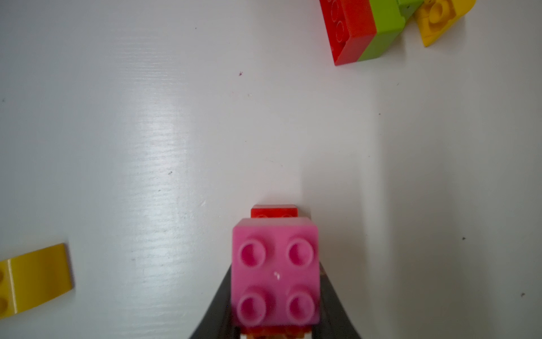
Distance between end-effector fingertips and the pink square brick seen at x=275, y=293? Reply in plain English. My estimate: 2.8 centimetres.
